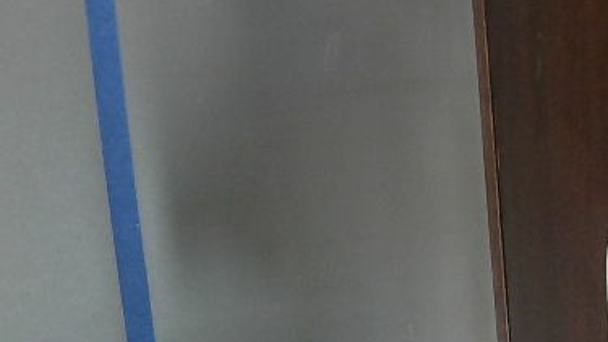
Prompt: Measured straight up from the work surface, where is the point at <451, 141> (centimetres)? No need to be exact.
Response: 0 cm

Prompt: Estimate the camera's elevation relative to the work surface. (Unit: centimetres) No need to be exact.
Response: 30 cm

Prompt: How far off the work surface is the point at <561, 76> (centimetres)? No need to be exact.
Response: 7 cm

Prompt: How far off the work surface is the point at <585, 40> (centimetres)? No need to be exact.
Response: 9 cm

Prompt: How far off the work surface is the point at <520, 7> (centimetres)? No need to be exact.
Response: 4 cm

